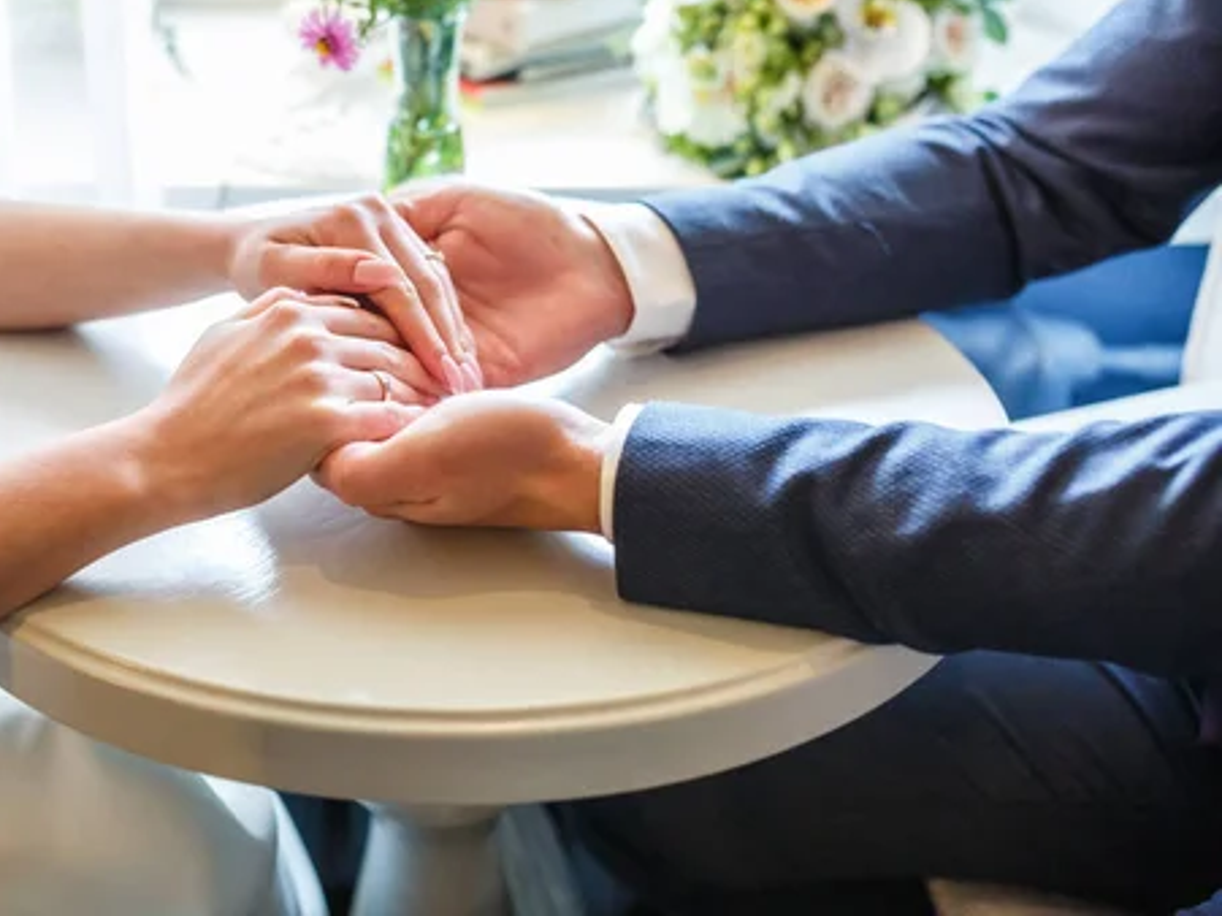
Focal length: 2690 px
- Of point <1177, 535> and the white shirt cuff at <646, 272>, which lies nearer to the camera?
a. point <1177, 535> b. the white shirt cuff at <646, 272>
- a
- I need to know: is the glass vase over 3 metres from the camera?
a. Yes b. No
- b
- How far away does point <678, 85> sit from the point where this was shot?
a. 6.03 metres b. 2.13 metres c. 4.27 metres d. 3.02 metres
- b
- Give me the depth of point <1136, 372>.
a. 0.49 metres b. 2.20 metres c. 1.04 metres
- b
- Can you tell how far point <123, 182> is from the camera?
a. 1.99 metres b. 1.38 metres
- a
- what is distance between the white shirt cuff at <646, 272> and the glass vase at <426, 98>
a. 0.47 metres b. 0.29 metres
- b
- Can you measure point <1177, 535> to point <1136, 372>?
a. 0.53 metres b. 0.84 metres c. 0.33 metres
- b
